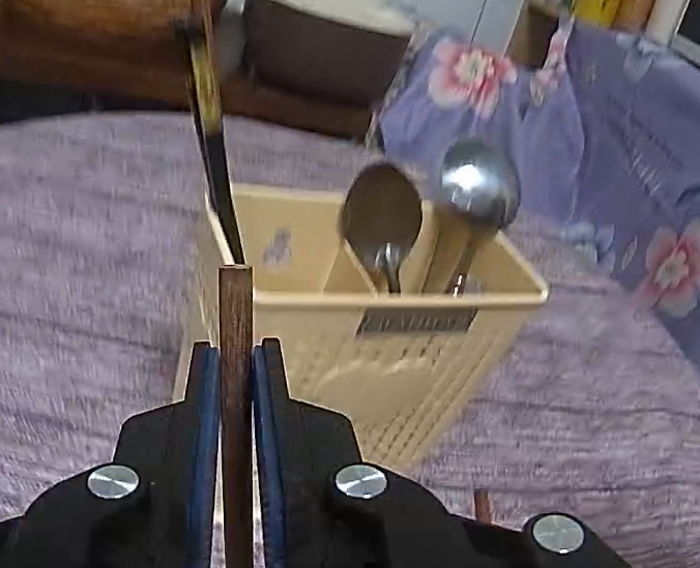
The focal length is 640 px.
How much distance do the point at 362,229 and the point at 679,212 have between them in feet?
2.652

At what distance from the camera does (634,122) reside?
40.58 inches

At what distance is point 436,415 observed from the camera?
0.998ft

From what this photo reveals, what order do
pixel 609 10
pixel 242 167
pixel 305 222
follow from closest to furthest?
1. pixel 305 222
2. pixel 242 167
3. pixel 609 10

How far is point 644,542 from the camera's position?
0.374 meters

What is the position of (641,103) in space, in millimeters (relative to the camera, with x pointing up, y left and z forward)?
(297, -531, 1018)

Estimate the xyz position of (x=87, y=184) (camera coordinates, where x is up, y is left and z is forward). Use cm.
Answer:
(8.2, 22.0, 49.9)

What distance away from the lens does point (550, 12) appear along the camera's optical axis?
1.263 meters

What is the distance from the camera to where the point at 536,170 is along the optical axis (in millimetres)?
985

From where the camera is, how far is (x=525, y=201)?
0.977 meters

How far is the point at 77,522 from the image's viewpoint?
0.223 feet

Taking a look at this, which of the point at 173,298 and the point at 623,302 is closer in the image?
the point at 173,298

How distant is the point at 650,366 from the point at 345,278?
391 millimetres

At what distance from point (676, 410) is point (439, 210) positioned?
356mm

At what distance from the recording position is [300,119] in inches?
33.46

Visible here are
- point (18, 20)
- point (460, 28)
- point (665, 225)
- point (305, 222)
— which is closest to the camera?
point (305, 222)

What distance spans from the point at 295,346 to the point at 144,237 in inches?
11.12

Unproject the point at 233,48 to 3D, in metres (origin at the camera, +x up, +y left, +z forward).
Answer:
(0.363, 0.174, 0.920)

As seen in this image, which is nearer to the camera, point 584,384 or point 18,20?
point 584,384

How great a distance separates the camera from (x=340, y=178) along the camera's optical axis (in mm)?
660

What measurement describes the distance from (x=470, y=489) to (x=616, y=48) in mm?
992

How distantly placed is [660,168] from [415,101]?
1.447 feet

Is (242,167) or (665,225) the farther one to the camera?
(665,225)
